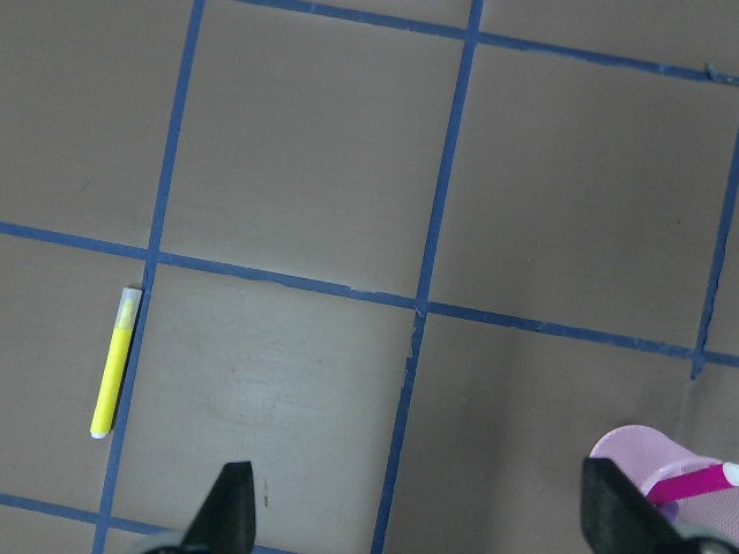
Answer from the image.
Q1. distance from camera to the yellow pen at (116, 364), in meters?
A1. approximately 0.461 meters

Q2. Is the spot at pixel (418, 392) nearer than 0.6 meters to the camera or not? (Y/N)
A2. Y

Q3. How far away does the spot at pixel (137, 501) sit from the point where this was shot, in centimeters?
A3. approximately 47.1 centimeters

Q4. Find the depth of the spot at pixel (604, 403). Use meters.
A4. approximately 0.462 meters

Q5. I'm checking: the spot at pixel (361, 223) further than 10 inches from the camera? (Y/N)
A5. Y

